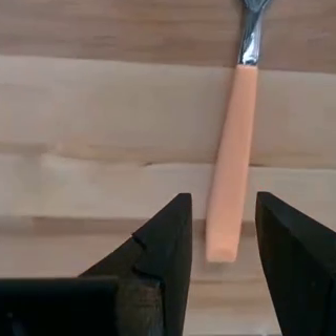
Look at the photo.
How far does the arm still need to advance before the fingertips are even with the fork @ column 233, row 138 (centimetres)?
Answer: Roughly 8.2 cm.
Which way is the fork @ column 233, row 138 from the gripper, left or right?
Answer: Right.
